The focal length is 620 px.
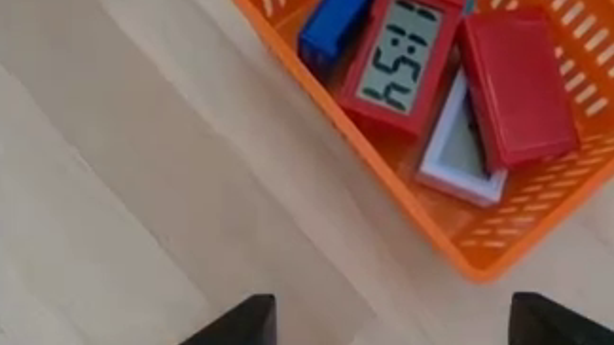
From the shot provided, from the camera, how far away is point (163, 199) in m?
0.26

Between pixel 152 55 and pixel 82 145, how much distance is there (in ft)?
0.16

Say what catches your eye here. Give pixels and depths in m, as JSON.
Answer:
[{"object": "orange tray", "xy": [459, 59], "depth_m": 0.263}, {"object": "red clock", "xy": [397, 54], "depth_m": 0.243}]

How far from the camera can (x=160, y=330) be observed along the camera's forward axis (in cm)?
24.8

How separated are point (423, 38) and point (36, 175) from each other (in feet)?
0.55

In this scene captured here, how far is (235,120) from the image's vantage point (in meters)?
0.27

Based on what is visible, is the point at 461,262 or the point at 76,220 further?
the point at 76,220

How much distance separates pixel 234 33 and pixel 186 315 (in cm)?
12.4

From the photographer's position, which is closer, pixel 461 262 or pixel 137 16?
pixel 461 262

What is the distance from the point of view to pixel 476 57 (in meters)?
0.24

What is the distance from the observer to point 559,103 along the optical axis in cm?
23.7

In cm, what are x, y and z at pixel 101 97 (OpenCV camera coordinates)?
(-8.8, -3.2, 27.1)

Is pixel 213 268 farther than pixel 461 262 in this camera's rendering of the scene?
Yes

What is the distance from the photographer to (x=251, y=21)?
220 mm

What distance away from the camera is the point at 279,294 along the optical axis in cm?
25.2

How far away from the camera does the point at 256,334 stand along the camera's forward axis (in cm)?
8.7

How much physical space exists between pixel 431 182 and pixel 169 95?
0.12m

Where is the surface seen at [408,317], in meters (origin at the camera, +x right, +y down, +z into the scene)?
(0.042, 0.060, 0.250)
